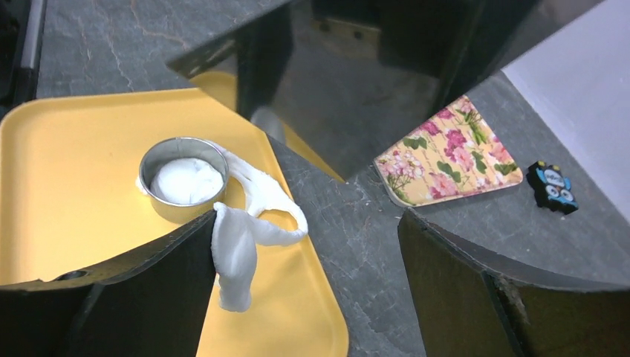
<question>Suppose the white dough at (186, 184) gets flicked horizontally so it crosses the whole picture before leaving. Does it go left or right? Format: JSON</question>
<answer>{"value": "right"}</answer>
<question>Which word, right or left, makes 'the white dough is not to the ___ of the gripper' true from the camera's view? Format: JSON</question>
<answer>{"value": "right"}</answer>
<question>If the camera had to dodge the yellow board at (77, 215), which way should it dodge, right or left? Format: JSON</question>
<answer>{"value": "right"}</answer>
